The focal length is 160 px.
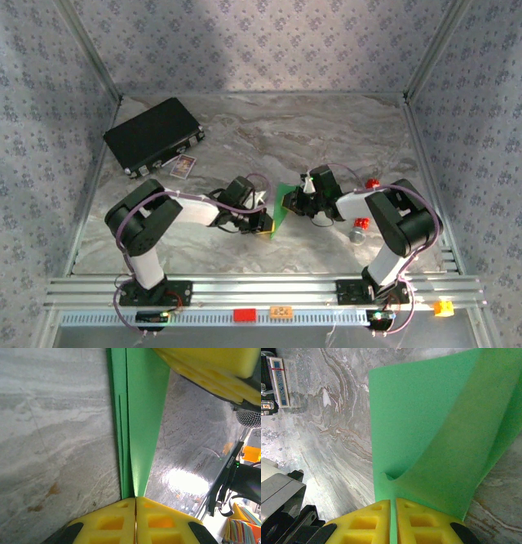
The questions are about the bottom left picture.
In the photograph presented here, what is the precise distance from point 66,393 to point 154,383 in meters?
0.05

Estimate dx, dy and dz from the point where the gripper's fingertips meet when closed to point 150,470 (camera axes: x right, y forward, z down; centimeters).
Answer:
(0.9, 0.5, -2.0)

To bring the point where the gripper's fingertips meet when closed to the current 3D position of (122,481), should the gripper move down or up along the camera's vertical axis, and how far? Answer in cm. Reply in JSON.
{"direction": "up", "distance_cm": 1.7}

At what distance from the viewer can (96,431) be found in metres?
0.07

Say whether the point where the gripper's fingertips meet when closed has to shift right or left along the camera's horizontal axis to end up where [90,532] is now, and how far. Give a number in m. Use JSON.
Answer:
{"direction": "left", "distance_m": 0.017}

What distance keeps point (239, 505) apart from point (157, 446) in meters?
0.76

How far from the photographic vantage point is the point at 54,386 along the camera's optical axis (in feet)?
0.16

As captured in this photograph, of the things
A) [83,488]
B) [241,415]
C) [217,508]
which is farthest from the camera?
[217,508]

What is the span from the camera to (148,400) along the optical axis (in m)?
0.08

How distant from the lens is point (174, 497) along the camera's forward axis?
14.9cm

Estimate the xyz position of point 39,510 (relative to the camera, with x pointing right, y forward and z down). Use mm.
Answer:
(-32, 55, 22)

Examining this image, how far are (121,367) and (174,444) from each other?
7.4 cm

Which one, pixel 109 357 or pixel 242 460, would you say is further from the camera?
pixel 242 460

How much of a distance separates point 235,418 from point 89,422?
294 millimetres

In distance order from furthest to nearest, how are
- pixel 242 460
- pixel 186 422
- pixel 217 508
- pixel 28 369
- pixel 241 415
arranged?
pixel 242 460 → pixel 217 508 → pixel 241 415 → pixel 186 422 → pixel 28 369

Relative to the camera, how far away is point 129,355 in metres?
0.07

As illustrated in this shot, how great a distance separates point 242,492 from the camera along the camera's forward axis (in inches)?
12.28

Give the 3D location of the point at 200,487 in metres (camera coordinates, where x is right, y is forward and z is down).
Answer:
(0.092, 0.213, 0.055)

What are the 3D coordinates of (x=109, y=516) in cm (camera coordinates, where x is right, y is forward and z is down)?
(-1.0, 7.1, 3.1)

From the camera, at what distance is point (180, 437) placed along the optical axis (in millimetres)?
126

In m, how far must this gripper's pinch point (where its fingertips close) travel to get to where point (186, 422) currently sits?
0.08

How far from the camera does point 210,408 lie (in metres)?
0.16

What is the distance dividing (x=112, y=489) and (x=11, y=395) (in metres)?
0.06

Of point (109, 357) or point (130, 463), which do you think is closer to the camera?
point (109, 357)

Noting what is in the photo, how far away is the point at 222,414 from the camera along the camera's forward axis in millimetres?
206

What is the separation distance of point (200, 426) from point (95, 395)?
12.5 centimetres

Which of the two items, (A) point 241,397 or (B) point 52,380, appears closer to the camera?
(B) point 52,380
